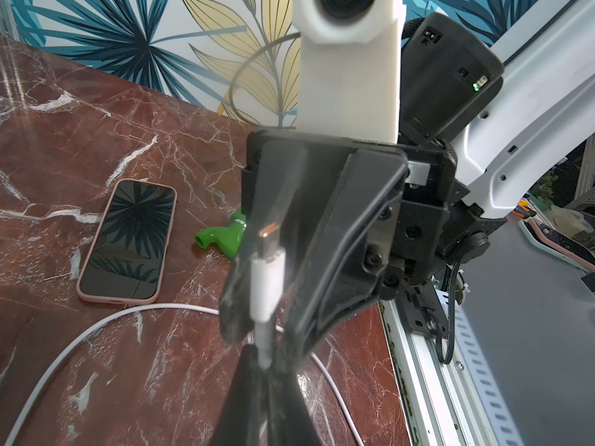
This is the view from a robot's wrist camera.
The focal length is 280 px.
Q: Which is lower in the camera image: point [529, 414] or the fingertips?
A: point [529, 414]
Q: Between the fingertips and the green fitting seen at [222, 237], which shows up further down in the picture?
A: the fingertips
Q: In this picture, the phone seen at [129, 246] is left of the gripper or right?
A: left
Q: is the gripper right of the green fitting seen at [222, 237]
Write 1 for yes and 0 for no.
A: 1
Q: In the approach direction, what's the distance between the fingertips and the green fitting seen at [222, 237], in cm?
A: 21.8
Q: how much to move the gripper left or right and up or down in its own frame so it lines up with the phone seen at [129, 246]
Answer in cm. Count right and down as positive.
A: [-14.4, 9.2]
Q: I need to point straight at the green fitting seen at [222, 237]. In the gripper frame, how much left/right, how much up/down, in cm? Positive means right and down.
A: [-4.9, 10.5]
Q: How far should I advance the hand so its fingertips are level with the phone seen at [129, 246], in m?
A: 0.184
